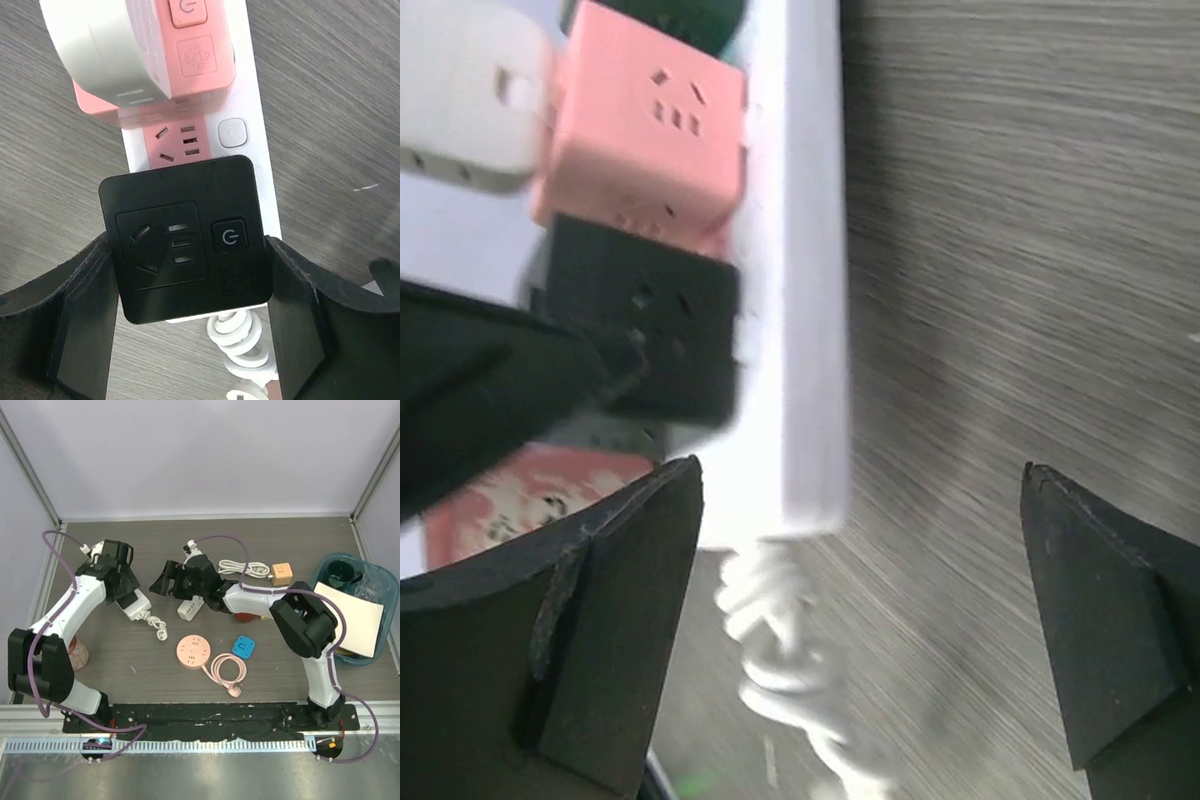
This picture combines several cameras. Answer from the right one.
Relative to the jaws, the side-to-side position of the black plug at <652, 333> is 6.2 centimeters to the left.
The black plug at <652, 333> is at a depth of 19.4 centimeters.
